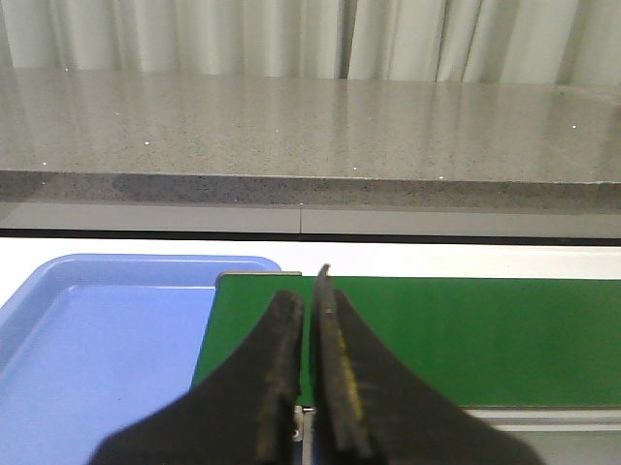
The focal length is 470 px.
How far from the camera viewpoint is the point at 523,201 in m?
0.61

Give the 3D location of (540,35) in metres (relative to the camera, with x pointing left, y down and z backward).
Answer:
(-0.538, -0.412, -1.124)

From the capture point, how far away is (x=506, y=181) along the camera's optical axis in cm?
59.6

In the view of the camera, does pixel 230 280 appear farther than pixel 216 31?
No

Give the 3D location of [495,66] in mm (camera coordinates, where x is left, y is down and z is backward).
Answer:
(-446, -351, -1161)

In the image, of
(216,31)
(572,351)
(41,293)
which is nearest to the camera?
(572,351)

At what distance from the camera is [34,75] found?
109.0cm

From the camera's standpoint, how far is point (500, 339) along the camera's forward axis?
1.221 ft

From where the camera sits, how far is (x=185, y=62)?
1.14 meters

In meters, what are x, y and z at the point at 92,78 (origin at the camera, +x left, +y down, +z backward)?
(0.488, -0.295, -1.071)

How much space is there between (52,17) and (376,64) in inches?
29.64

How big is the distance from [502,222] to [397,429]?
0.61 metres

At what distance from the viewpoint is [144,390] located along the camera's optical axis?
40.4 centimetres

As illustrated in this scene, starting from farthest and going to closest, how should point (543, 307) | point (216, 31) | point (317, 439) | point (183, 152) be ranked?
point (216, 31), point (183, 152), point (543, 307), point (317, 439)

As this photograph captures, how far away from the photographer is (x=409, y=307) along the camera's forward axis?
40.7 centimetres

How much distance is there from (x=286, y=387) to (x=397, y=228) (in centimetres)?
56.9

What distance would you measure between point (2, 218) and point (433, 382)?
0.58 metres

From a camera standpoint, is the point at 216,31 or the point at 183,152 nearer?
the point at 183,152

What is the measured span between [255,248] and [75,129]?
14.19 inches

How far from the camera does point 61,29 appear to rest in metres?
1.10

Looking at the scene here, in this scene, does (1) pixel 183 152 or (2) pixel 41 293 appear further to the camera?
(1) pixel 183 152

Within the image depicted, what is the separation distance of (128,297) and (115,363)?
0.320ft

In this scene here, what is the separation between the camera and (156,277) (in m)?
0.53
